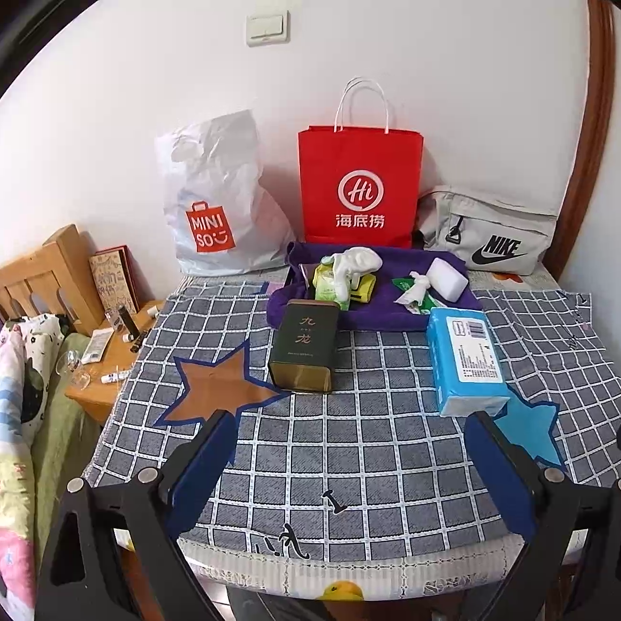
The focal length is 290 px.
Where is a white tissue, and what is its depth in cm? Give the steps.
Pixel: (446, 281)
Endpoints: (436, 291), (455, 268)
Apparent size = √((455 − 436)² + (291 − 268)²) = 30 px
Physical size ≈ 5.5 cm
Distance = focal length × physical size ÷ apparent size = 290 × 5.5 ÷ 30 = 53.2 cm
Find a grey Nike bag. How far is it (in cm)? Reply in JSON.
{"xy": [494, 233], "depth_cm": 55.2}
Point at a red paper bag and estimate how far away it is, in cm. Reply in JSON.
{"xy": [359, 175], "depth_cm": 48.8}
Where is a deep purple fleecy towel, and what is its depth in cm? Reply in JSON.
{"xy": [380, 315], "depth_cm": 44.9}
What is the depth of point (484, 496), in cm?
28.7
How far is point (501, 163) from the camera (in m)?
0.564
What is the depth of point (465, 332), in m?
0.396
